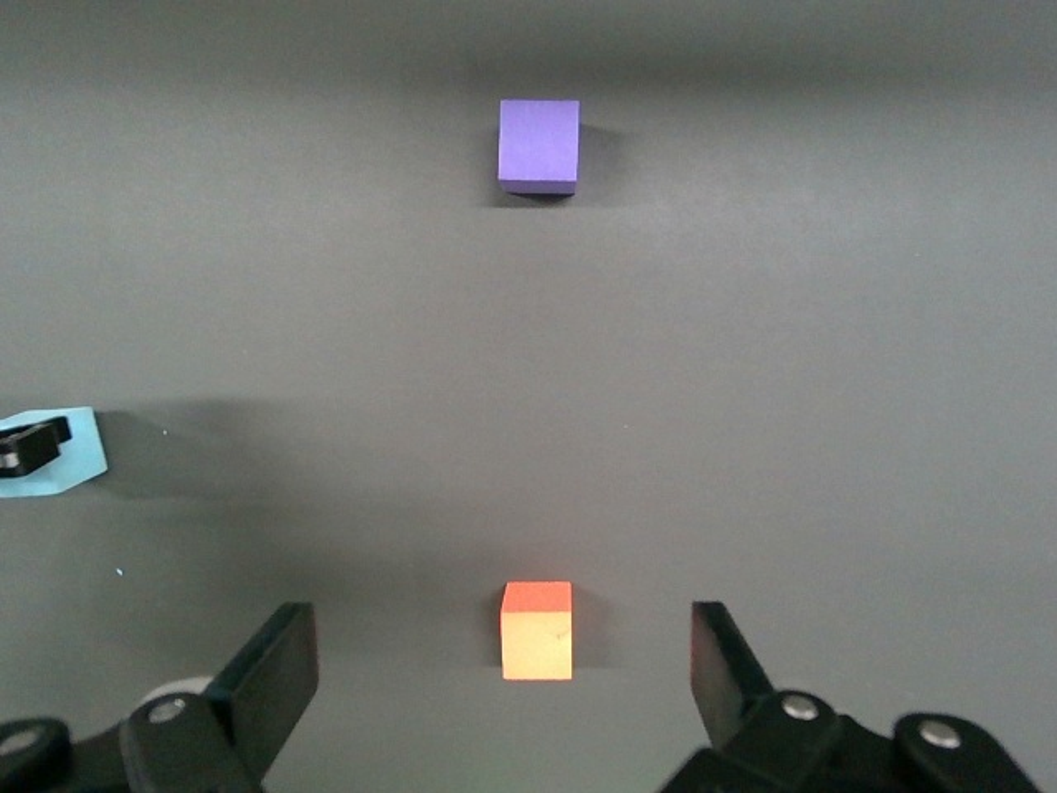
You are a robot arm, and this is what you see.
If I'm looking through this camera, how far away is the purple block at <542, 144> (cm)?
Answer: roughly 49.5 cm
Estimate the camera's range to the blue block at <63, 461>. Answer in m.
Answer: roughly 0.547 m
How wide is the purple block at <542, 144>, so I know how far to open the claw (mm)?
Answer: roughly 62 mm
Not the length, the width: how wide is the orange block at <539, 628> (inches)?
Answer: roughly 2.5 in
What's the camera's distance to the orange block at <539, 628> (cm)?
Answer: roughly 55.0 cm
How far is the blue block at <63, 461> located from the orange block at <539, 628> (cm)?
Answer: roughly 43.6 cm
